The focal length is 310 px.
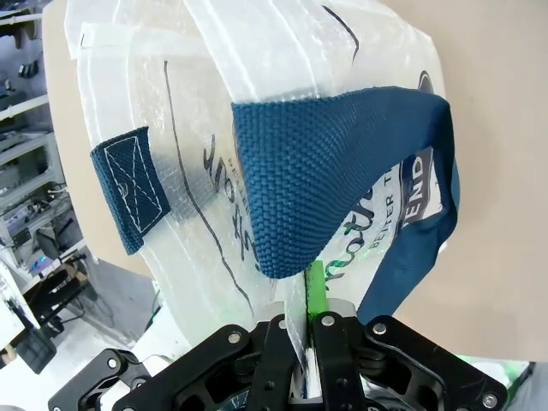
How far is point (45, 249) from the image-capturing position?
223.6 cm

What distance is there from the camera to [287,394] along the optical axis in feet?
0.237

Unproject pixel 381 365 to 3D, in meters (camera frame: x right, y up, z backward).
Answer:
(0.035, -0.050, -0.089)

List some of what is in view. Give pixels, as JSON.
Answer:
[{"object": "navy strap", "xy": [343, 170]}]

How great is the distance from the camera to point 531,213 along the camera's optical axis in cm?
28.5

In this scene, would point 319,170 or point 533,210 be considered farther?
point 533,210

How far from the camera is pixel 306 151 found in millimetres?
75

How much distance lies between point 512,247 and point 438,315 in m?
0.152

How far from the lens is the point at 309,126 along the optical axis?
73 millimetres

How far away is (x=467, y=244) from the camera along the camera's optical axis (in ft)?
1.104

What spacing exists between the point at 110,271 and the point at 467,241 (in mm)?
2552

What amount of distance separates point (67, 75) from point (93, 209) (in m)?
0.284

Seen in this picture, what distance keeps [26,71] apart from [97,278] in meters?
1.989

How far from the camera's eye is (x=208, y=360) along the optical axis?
86mm

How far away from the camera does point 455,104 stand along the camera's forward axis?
273 millimetres

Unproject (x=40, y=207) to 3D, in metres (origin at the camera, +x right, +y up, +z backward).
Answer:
(-1.951, 0.034, -2.060)

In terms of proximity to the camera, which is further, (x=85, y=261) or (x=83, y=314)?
(x=83, y=314)
